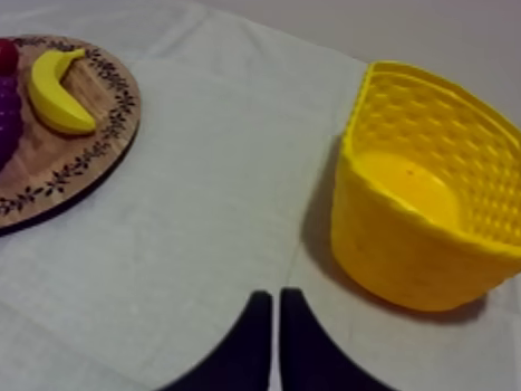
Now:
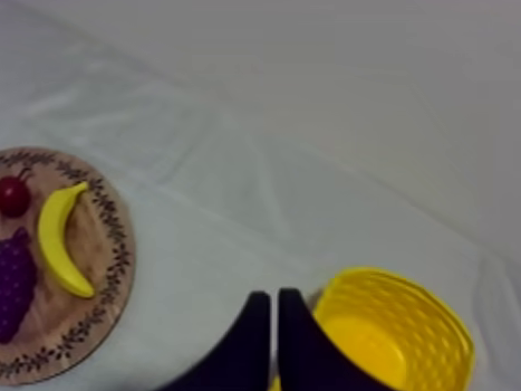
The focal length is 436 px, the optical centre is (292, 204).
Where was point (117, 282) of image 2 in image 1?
[122, 119]
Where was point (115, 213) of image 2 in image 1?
[115, 71]
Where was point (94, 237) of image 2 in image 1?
[92, 91]
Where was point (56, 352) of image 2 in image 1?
[45, 189]
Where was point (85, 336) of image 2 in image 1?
[84, 170]
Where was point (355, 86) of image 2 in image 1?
out of view
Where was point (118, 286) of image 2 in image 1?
[124, 123]
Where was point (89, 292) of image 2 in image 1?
[91, 123]
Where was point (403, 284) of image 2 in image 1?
[435, 84]
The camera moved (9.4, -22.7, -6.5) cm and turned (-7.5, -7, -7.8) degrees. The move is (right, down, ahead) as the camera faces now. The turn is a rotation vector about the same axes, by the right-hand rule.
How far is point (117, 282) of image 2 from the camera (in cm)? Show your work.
Match in image 1: (122, 119)
Lens distortion: too large to triangulate
Depth ≈ 43.8 cm
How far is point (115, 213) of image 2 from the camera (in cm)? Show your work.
Match in image 1: (115, 71)
Lens distortion: too large to triangulate
Depth ≈ 47.8 cm
